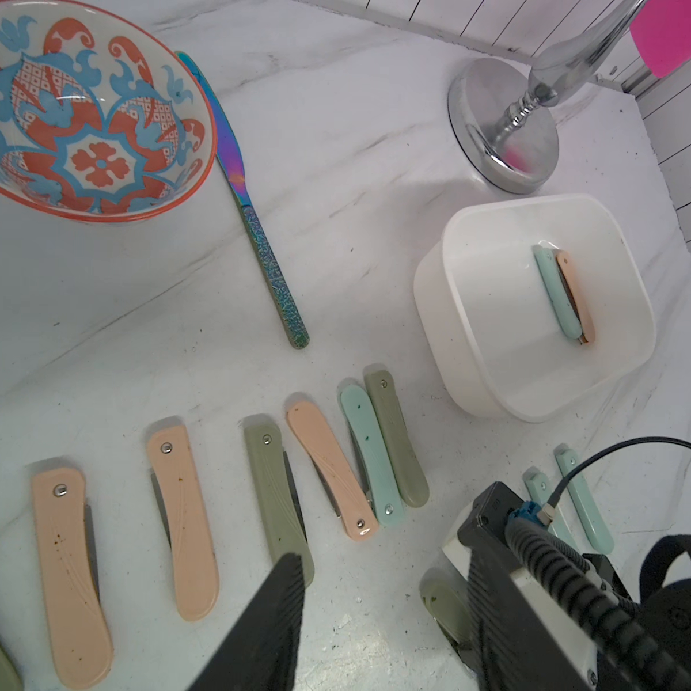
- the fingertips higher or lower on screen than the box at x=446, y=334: lower
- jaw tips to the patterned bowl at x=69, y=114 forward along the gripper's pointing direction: 207 mm
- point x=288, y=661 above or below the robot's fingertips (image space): below
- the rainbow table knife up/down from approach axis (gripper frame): up: 38 mm
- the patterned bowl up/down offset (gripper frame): up: 100 mm
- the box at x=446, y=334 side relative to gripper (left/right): right
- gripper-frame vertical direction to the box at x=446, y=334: down
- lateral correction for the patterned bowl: left: 183 mm
